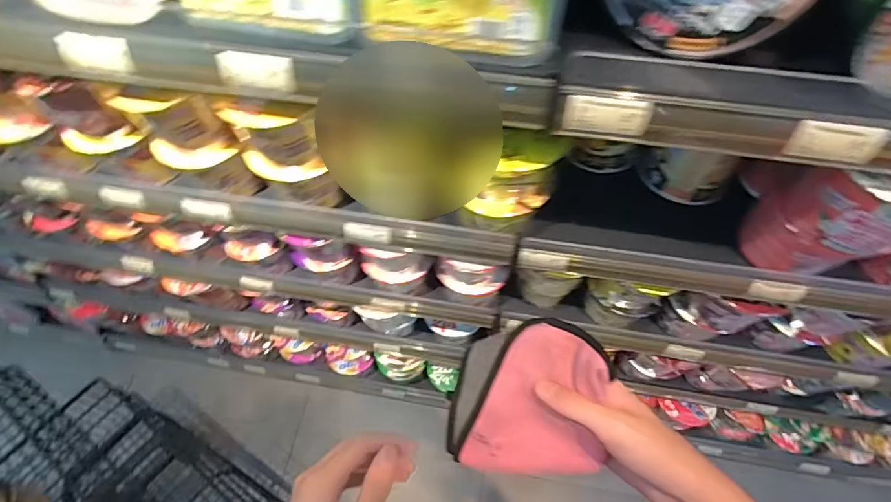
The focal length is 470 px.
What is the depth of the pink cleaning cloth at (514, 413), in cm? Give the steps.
Opposite edges: (453, 395), (604, 395)
Actual span ≈ 12.6 cm
Span in pixels = 604 - 453 = 151 px
Depth = focal length * actual span / span in pixels = 470 * 12.6 / 151 = 39.2 cm
